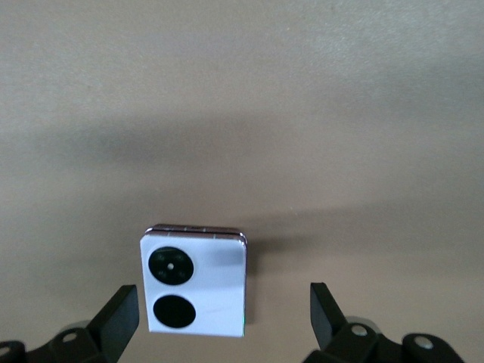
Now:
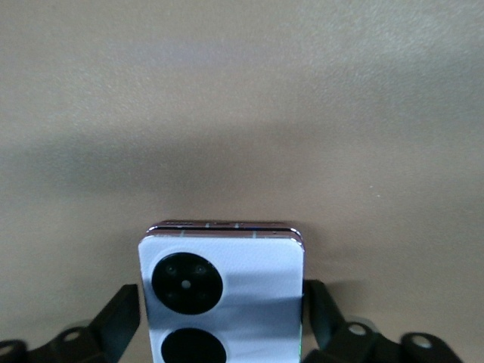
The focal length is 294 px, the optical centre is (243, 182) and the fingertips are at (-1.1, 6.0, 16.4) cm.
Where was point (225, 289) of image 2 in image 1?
[195, 270]
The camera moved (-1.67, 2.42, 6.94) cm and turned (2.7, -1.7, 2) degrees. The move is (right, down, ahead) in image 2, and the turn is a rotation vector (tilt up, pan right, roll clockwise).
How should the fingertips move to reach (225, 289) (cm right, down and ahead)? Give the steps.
Match in image 1: (195, 270)
Lens distortion: small
With the camera's turn undone = (195, 270) rotated by (-2.7, 1.7, -2) degrees = (207, 286)
Disparity in x = 207 - 225 = -18 px
Pixels from centre = 207 - 243 = -36 px
Depth = (focal length * move right - pixels from centre * move ahead) / disparity = (294 * (-1.67) - (-36) * 6.94) / (-18) = (-490.98 - (-249.84)) / (-18) = -241.14 / (-18) = 13.4 cm
Right of the camera = (x - centre x) * depth / focal length = (225 - 243) * 13.4 / 294 = -0.8 cm
Down from the camera = (y - centre y) * depth / focal length = (289 - 182) * 13.4 / 294 = 4.9 cm
From the fingertips = (right, down, depth) - fingertips = (-0.8, 4.9, 13.4) - (-1.1, 6.0, 16.4) = (0.3, -1.1, -3.0) cm
Would closing now pinch that exact spot? maybe
